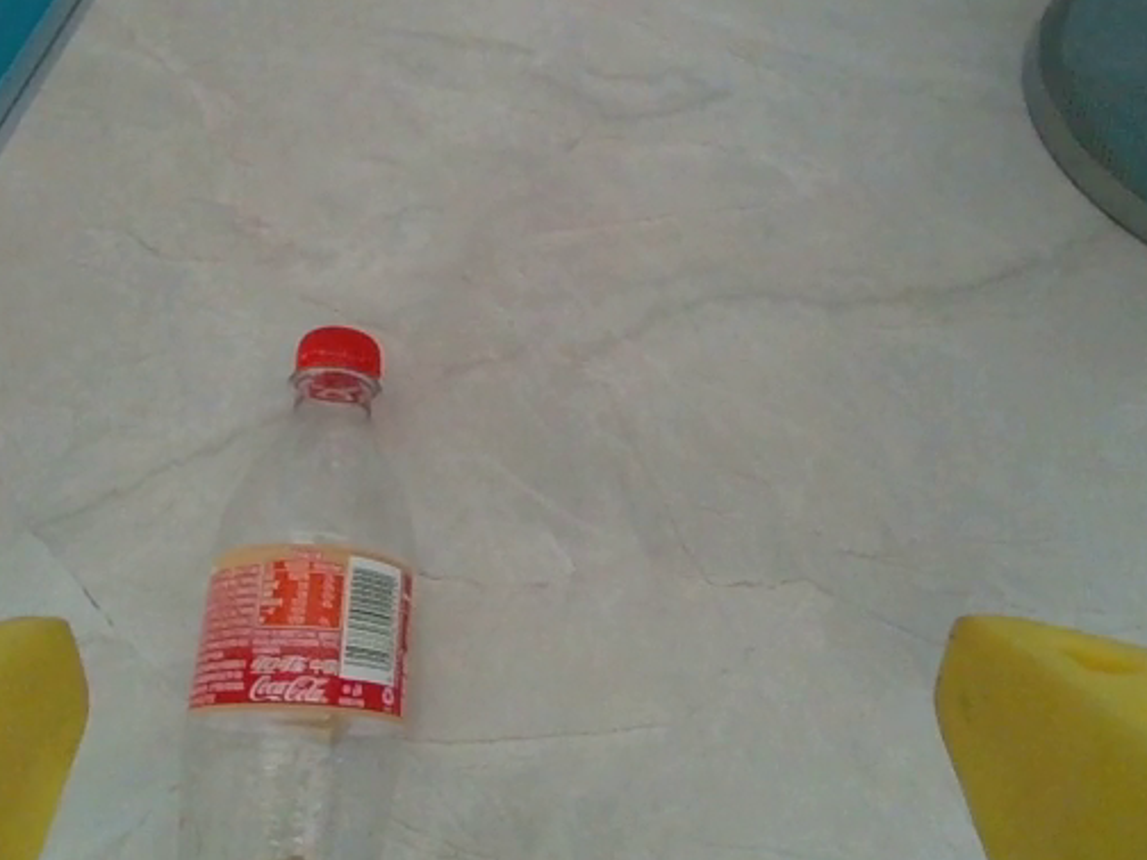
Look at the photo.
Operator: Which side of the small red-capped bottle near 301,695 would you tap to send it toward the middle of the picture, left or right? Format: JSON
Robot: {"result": "left"}
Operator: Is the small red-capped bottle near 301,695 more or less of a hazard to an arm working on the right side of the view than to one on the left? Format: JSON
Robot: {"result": "less"}
